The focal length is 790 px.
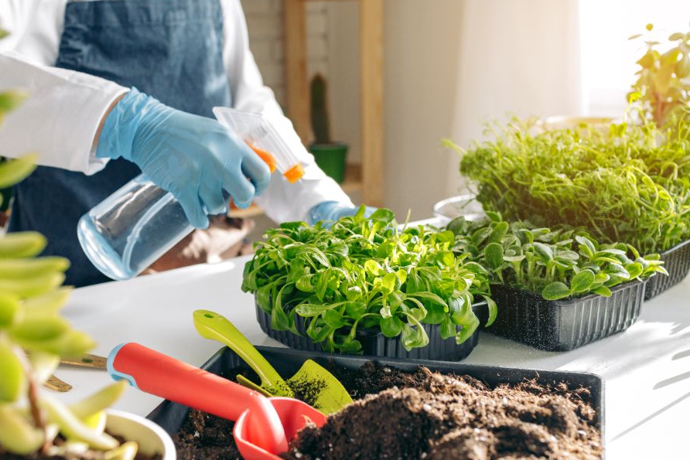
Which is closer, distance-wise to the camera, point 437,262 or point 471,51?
point 437,262

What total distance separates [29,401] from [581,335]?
670 millimetres

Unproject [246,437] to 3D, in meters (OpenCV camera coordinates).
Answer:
(-0.08, 0.16, 0.60)

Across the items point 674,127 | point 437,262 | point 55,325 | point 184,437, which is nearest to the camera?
point 55,325

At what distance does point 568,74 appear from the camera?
2.20 metres

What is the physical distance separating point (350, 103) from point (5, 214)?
5.16 ft

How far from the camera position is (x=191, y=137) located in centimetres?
114

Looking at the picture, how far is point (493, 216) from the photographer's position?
103cm

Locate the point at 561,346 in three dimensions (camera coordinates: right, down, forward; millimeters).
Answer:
(238, 129, 879)

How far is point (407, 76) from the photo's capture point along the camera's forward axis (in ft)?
9.24

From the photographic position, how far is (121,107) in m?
1.23

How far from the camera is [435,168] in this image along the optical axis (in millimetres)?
2752

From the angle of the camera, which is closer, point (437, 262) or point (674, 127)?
point (437, 262)

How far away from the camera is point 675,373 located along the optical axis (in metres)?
0.84

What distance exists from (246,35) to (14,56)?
2.05 feet

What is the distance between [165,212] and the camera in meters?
1.25

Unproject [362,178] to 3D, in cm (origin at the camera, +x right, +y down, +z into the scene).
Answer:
(6, -18, 275)

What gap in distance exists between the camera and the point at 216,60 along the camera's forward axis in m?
1.71

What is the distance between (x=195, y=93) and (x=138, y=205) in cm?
46

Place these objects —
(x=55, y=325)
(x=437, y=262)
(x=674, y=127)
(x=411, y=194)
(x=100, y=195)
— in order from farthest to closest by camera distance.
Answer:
1. (x=411, y=194)
2. (x=100, y=195)
3. (x=674, y=127)
4. (x=437, y=262)
5. (x=55, y=325)

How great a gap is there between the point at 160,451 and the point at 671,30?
6.84 feet

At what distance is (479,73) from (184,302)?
1562mm

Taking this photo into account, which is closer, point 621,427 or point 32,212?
point 621,427
